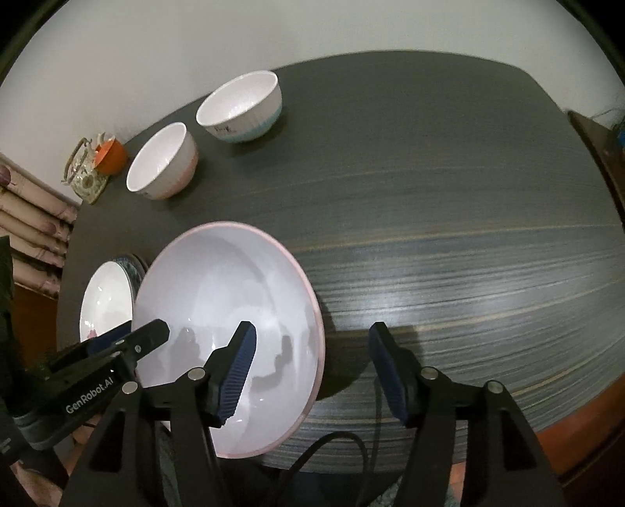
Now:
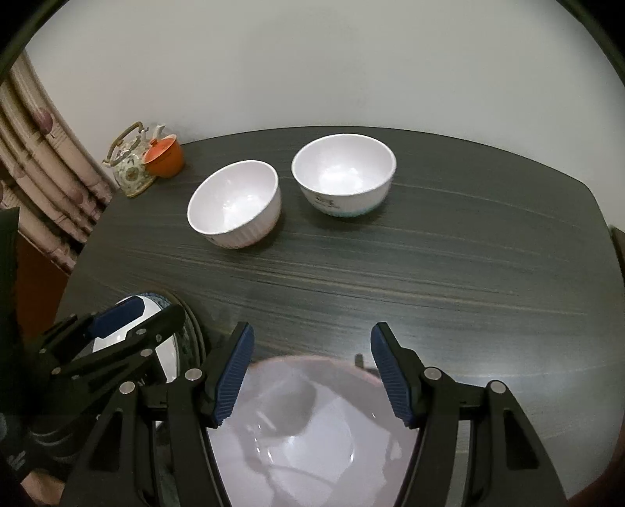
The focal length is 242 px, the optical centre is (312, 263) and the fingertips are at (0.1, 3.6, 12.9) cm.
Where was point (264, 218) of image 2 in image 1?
[179, 161]
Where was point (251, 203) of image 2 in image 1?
[170, 155]
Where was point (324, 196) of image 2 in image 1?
[220, 125]
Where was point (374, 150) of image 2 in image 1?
[259, 79]
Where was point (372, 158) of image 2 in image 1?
[258, 84]
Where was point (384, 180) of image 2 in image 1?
[266, 95]
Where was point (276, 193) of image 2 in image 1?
[187, 140]
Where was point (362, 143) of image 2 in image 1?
[251, 77]
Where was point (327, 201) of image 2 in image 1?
[224, 129]
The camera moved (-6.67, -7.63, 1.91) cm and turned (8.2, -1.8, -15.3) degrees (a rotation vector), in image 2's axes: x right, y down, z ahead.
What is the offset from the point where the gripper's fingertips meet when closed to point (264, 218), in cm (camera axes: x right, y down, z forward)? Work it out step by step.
In image 1: (179, 161)
Lens distortion: too large to triangulate
Estimated depth ~ 23.1 cm
Right of the camera ~ -4.7 cm
Down from the camera ~ -4.5 cm
Offset = (right, down, depth) - fingertips = (-4.7, -4.5, 23.1) - (0.1, 3.6, 12.9) = (-4.8, -8.1, 10.2) cm
Is that point where the fingertips would close? no
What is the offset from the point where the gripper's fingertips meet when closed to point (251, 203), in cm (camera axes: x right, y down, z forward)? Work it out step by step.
In image 1: (170, 155)
Lens distortion: too large to triangulate
Estimated depth ~ 29.8 cm
Right of the camera ~ -7.9 cm
Down from the camera ~ -7.7 cm
Offset = (right, down, depth) - fingertips = (-7.9, -7.7, 29.8) - (0.1, 3.6, 12.9) = (-8.0, -11.3, 16.9) cm
Is that point where the fingertips would close? no
